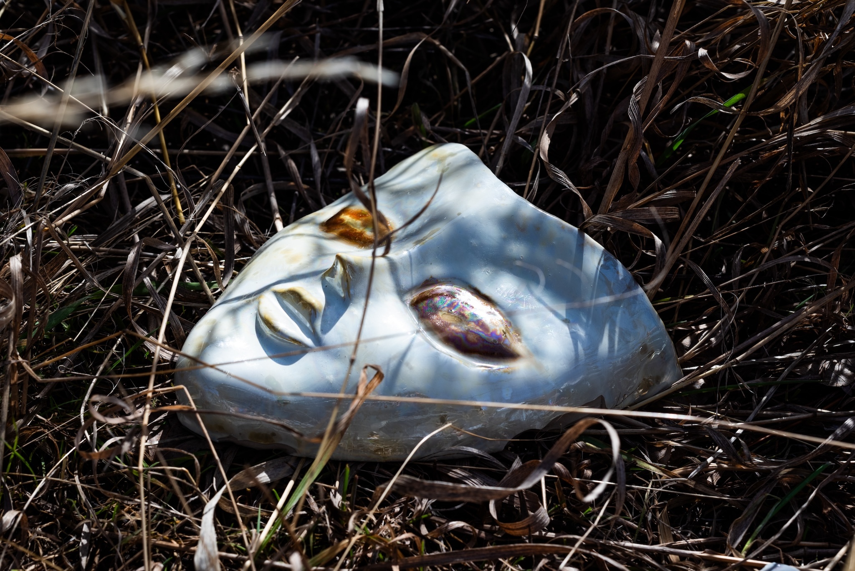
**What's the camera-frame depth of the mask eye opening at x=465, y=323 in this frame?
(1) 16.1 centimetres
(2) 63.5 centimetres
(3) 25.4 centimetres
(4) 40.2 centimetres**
(4) 40.2 centimetres

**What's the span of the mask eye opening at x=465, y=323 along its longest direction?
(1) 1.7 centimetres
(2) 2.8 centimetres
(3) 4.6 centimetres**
(3) 4.6 centimetres

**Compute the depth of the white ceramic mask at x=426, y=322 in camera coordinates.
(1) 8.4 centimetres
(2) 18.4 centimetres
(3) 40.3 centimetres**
(3) 40.3 centimetres

